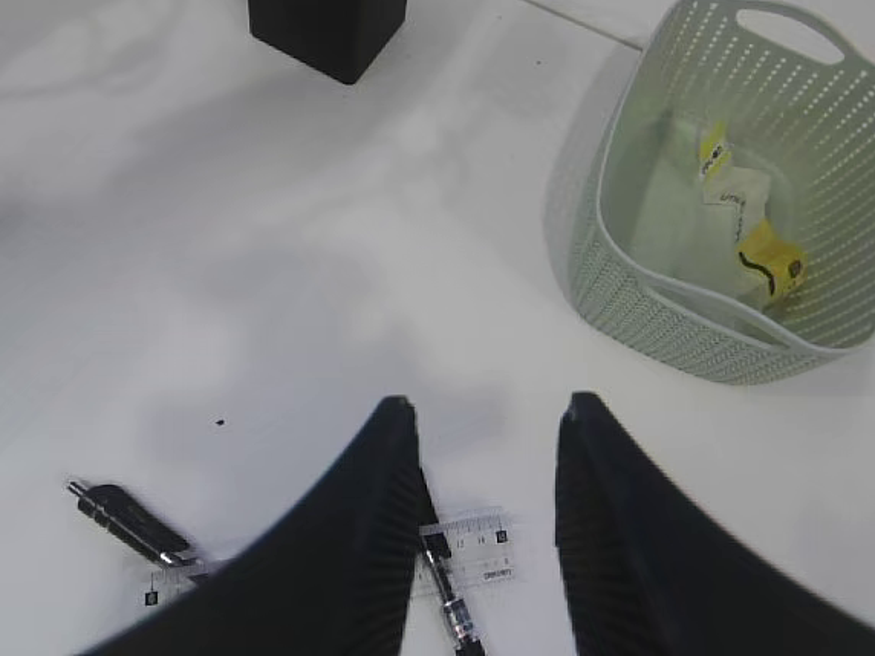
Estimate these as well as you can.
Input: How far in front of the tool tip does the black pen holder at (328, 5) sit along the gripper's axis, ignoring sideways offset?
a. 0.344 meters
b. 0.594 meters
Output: a
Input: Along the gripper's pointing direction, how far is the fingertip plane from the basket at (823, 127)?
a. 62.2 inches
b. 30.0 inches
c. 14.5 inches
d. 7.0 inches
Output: c
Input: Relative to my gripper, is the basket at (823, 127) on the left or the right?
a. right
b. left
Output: a
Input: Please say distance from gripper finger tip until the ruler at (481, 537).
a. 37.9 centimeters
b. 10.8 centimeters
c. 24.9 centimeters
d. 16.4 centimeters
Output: c
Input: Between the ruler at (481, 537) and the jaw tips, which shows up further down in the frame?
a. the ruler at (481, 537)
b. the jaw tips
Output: a
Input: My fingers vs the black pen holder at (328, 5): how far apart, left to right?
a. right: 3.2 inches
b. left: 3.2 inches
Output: b
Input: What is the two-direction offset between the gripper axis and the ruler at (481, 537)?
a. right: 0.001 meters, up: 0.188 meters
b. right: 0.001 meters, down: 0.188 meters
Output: b
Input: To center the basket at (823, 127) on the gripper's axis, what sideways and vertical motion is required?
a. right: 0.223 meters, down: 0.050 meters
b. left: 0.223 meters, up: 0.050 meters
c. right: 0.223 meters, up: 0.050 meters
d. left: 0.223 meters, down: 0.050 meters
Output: a
